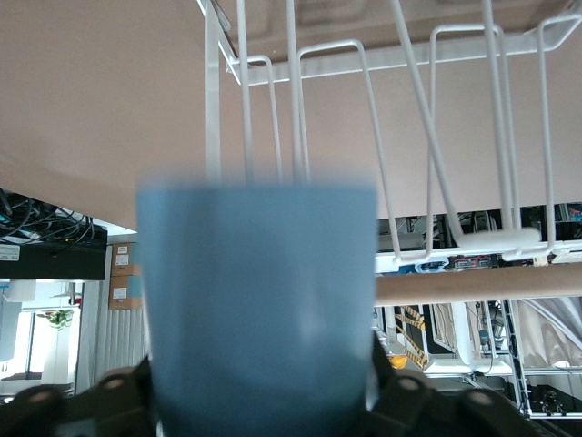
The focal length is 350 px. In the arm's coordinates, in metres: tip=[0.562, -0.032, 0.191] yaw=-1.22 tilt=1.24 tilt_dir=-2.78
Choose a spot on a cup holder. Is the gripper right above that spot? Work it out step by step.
Cup holder: at (472, 241)
Going straight down, the gripper lands at: (262, 8)
Offset right in the image: about 0.075 m
Offset up in the image: about 0.054 m (as if seen from straight overhead; perspective puts the point's pixel below the landing spot)
Image right, in the arm's axes = (cos(yaw), sin(yaw)) = (cos(-1.22), sin(-1.22)) = (0.344, -0.939)
Image up, in the arm's axes = (-sin(yaw), cos(yaw)) = (0.939, 0.344)
Move = offset right * image right + offset up * image up = 0.075 * (0.344, -0.939) + 0.054 * (0.939, 0.344) = (0.077, -0.052) m
Goal = tip + move = (0.562, -0.032) + (0.077, -0.052) = (0.639, -0.084) m
Distance to move = sqrt(0.077^2 + (-0.052)^2) = 0.093 m
Lined up (within 0.02 m)? 0.093 >= 0.02, so no
